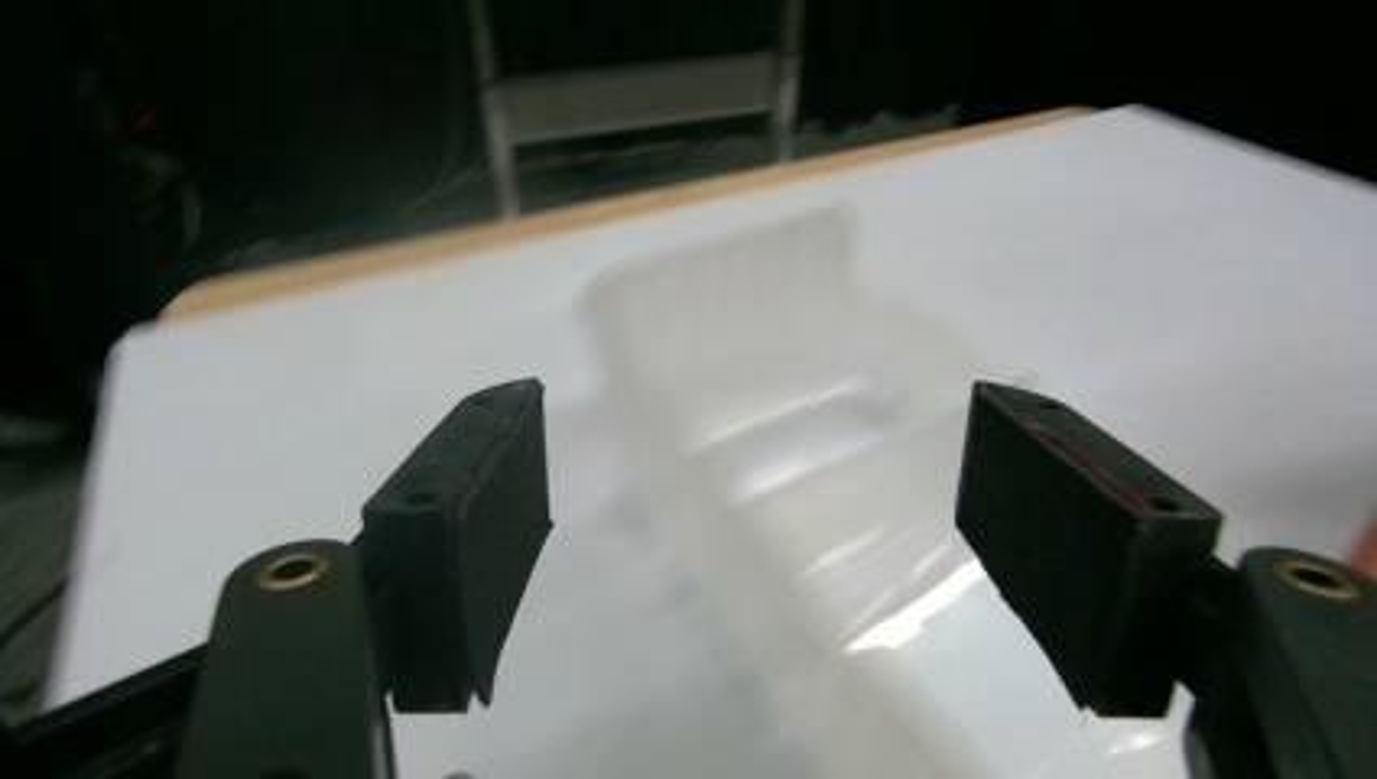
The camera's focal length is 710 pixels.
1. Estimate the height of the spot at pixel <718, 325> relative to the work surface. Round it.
about 6cm
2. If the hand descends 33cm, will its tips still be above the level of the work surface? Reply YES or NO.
NO
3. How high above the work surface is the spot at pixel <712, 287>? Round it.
about 7cm
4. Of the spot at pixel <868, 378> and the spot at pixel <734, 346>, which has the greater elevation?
the spot at pixel <734, 346>
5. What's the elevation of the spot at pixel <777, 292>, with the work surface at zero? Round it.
about 6cm
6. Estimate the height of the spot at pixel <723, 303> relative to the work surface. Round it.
about 7cm
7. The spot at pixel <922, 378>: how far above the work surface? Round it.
about 3cm
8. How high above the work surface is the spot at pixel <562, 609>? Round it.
about 0cm
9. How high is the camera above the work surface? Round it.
about 22cm
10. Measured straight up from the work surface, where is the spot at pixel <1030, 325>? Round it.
about 0cm
